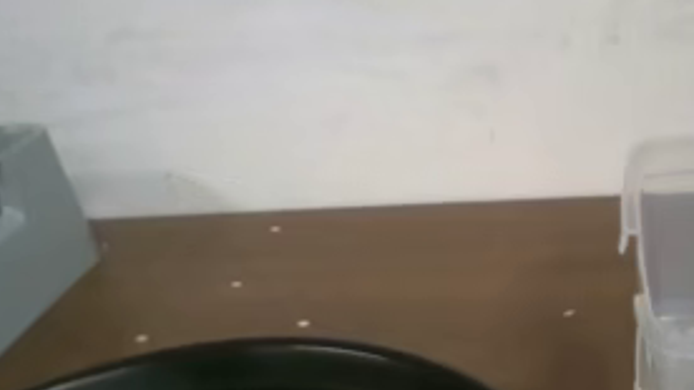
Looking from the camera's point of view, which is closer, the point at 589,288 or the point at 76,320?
the point at 589,288

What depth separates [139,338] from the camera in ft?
1.71

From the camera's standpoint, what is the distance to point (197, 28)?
0.64 meters

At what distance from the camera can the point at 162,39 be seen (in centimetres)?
64.7

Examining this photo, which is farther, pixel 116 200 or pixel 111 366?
pixel 116 200

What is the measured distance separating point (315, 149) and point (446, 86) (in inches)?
4.53

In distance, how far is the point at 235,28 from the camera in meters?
0.63

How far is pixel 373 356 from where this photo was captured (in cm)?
41.2

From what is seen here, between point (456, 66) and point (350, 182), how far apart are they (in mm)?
125

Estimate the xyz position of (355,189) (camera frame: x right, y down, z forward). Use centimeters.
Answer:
(1.0, -0.3, 65.6)

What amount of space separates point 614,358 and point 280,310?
21.5 cm

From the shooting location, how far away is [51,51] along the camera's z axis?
26.51 inches

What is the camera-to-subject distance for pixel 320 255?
59.1 cm

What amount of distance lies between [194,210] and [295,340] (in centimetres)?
28.3

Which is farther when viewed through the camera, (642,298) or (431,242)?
(431,242)

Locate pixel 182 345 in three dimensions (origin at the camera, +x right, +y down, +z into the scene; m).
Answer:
(-0.097, 0.092, 0.504)

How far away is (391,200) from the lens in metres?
0.65

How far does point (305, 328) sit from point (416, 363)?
0.382 ft

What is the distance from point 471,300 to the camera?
1.618 feet

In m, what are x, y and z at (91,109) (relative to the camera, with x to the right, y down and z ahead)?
(-0.194, -0.063, 0.685)

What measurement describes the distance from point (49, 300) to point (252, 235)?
14.8 cm

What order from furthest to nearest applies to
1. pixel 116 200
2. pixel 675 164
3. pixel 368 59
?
1. pixel 116 200
2. pixel 368 59
3. pixel 675 164

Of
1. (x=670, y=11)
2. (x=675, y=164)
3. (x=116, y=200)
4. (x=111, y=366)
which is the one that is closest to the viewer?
(x=675, y=164)
